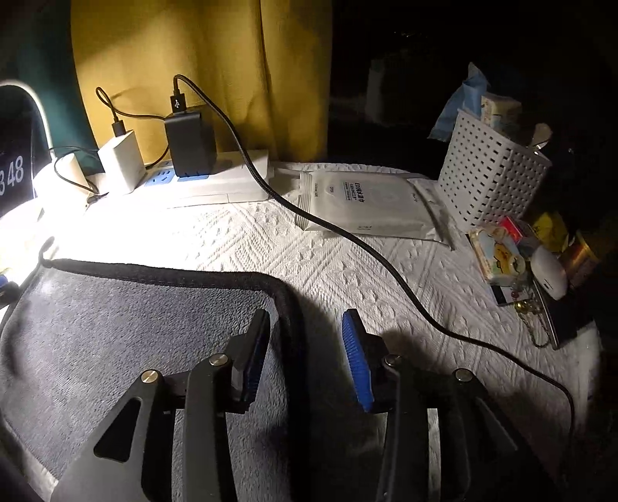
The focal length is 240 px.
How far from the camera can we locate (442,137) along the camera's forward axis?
241 mm

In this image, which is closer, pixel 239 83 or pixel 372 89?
pixel 239 83

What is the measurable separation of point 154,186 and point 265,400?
0.22 m

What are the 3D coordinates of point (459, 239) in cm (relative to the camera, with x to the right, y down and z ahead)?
(15.9, -1.4, 21.1)

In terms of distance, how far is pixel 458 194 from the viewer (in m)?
0.22

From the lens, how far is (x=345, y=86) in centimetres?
21.6

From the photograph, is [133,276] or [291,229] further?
[291,229]

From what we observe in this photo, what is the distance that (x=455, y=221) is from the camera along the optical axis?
0.753 feet

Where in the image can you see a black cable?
(393, 272)

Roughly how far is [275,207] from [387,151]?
0.17 m

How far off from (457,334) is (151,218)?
29.1 cm

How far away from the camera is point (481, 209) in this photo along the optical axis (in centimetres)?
19.4

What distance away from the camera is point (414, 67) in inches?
7.37

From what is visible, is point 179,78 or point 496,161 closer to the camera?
point 179,78

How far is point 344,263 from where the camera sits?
0.602ft

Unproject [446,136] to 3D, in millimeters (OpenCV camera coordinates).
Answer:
(176, -145, 236)

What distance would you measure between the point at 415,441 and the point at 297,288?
13.2 centimetres

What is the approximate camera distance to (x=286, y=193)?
0.24 metres
